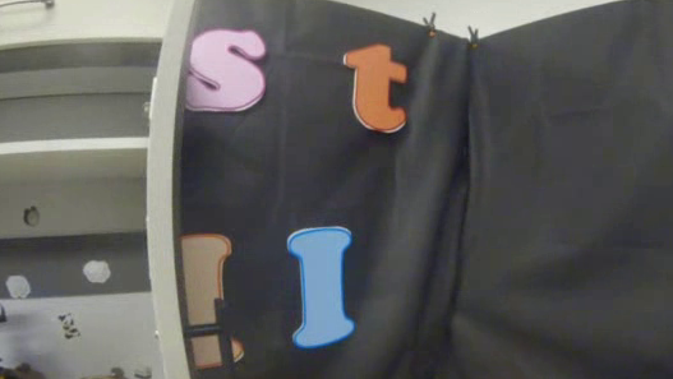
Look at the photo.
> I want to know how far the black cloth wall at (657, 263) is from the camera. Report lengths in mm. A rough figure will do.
615 millimeters
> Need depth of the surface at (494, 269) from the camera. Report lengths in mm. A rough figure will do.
922 millimeters
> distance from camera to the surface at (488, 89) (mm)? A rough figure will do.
1068 millimeters
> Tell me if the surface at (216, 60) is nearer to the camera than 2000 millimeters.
Yes
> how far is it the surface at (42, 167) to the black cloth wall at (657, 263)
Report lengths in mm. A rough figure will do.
1082 millimeters
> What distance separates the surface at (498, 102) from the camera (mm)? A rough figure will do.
1031 millimeters
